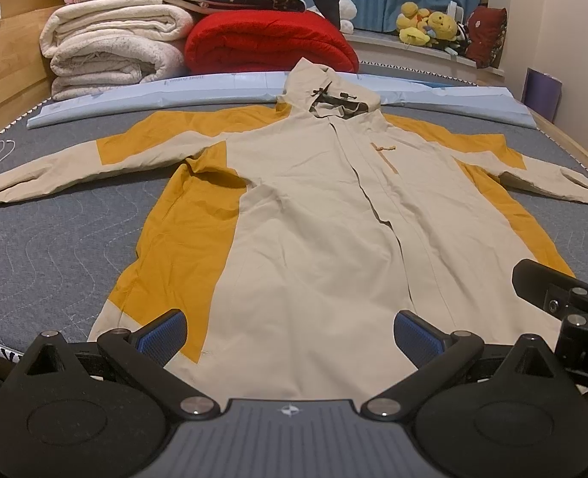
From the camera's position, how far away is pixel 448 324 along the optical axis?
289 millimetres

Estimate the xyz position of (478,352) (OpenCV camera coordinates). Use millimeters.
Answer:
(56, 35, 79)

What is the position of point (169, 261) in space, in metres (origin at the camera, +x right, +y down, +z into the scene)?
(-0.137, 0.024, 0.327)

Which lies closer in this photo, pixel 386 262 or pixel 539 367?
pixel 539 367

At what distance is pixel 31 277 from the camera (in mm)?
311

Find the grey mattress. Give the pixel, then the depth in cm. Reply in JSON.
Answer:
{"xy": [45, 250], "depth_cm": 35.1}

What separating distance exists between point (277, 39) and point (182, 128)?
52.2 centimetres

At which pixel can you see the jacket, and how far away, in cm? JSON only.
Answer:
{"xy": [314, 224], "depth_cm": 37.3}

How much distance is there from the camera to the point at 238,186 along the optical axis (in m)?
0.451

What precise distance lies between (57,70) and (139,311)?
1.171 metres

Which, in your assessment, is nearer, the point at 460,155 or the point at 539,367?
the point at 539,367

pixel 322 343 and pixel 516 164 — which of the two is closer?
pixel 322 343

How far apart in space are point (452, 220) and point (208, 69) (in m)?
0.901

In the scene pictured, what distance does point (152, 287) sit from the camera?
0.299 metres

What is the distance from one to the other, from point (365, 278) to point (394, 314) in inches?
2.05

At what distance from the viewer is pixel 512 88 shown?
1282mm

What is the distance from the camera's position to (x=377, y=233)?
38.5 centimetres

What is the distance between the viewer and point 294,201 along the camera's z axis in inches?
15.61

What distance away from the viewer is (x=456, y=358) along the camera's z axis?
77mm
